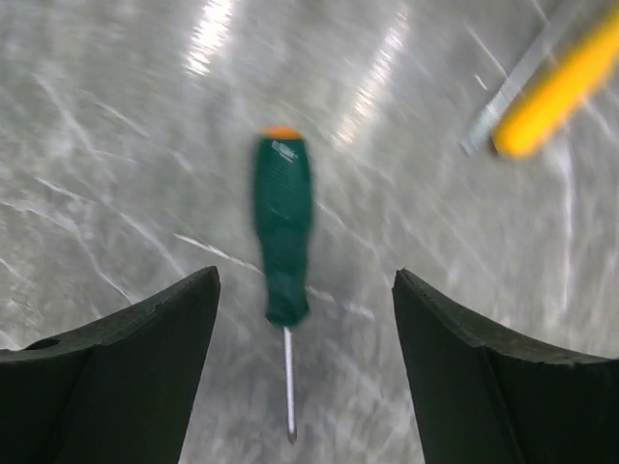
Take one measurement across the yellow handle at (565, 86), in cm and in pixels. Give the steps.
Actual span ~ 2.0 cm
Endpoints: (550, 70), (581, 102)
Apparent span = sqrt((581 - 550)**2 + (102 - 70)**2) = 45 px
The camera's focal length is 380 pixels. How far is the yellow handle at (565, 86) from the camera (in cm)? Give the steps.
Distance = focal length * actual span / apparent span = 380 * 2.0 / 45 = 16.9 cm
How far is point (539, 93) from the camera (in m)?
0.167
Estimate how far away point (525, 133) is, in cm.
16.8
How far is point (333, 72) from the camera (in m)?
0.167
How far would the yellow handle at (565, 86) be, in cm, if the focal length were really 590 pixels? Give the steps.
Distance = focal length * actual span / apparent span = 590 * 2.0 / 45 = 26.2 cm
